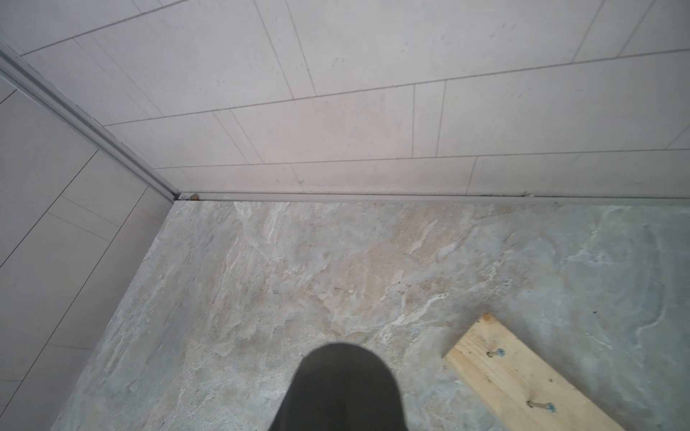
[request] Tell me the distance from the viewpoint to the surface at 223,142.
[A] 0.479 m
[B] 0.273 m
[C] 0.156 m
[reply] A
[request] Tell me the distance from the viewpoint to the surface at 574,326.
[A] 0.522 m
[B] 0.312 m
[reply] B
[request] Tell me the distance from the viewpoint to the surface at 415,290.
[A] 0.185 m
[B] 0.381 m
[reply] B
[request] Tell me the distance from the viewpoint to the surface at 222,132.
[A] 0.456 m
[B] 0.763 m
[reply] A
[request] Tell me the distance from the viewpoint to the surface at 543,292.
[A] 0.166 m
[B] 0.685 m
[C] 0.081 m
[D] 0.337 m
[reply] D
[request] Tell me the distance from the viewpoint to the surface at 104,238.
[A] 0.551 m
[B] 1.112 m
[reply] A
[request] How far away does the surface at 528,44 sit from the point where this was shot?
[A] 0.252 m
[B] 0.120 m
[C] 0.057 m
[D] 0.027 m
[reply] A
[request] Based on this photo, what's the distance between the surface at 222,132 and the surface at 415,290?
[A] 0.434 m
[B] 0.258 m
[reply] A
